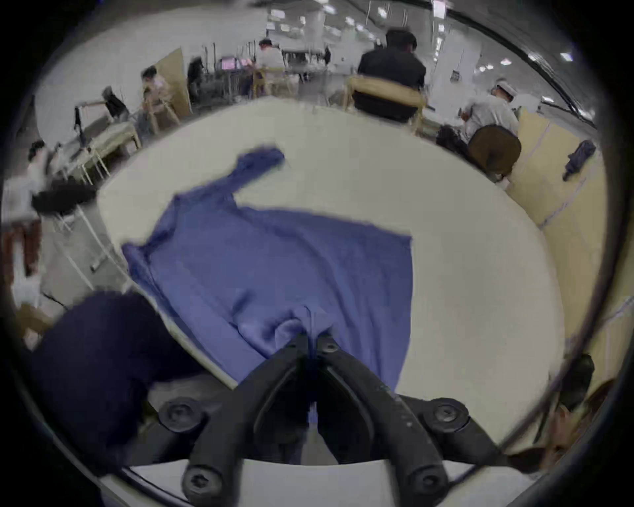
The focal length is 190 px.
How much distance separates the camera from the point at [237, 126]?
Roughly 0.617 m from the viewpoint.
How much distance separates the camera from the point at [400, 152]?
Roughly 0.612 m from the viewpoint.
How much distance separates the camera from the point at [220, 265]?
Roughly 0.281 m from the viewpoint.
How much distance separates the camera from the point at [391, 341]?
Roughly 0.244 m from the viewpoint.
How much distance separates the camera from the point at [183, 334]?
Roughly 0.220 m from the viewpoint.
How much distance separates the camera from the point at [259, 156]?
Roughly 0.456 m from the viewpoint.
